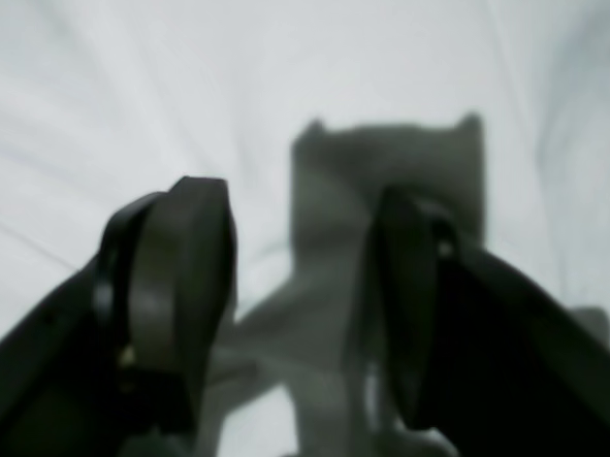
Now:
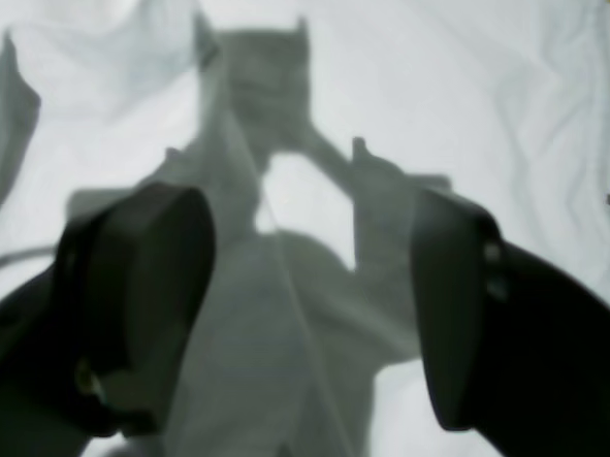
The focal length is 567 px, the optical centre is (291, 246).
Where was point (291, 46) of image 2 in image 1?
out of view
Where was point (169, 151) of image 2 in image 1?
out of view
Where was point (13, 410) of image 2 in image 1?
on the gripper
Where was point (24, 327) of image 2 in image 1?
on the gripper
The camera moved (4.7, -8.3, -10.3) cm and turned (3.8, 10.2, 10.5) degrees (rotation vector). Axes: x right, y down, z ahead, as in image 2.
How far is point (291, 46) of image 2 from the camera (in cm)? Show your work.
Match in image 1: out of view, so can't triangulate
Depth by eye ≈ 19.0 cm
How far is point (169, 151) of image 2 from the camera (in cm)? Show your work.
Match in image 1: out of view, so can't triangulate
Depth by eye ≈ 18.2 cm
